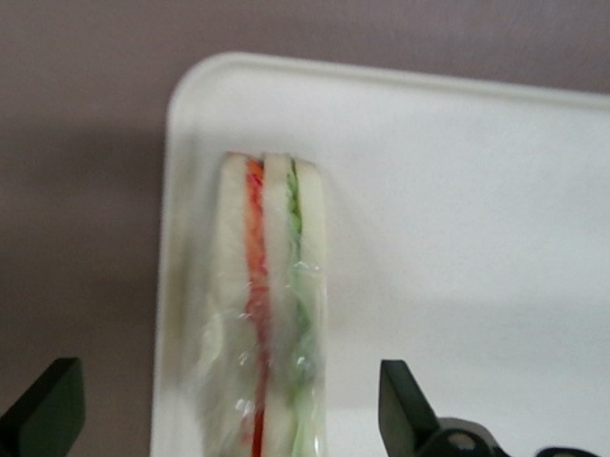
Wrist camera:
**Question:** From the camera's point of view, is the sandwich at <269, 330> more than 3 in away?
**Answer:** yes

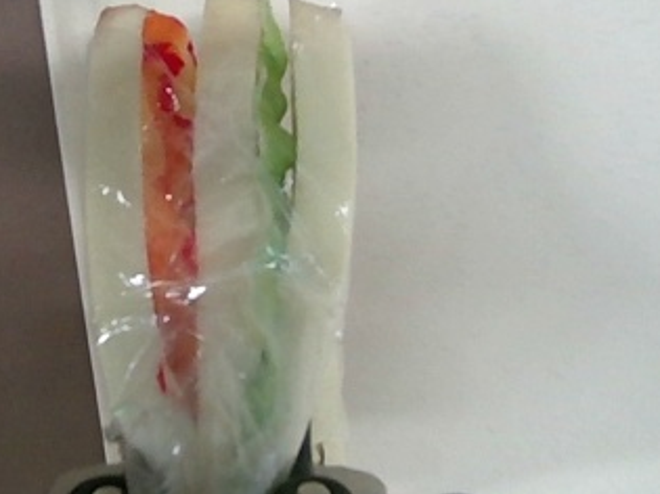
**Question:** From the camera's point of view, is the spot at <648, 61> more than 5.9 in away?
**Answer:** yes

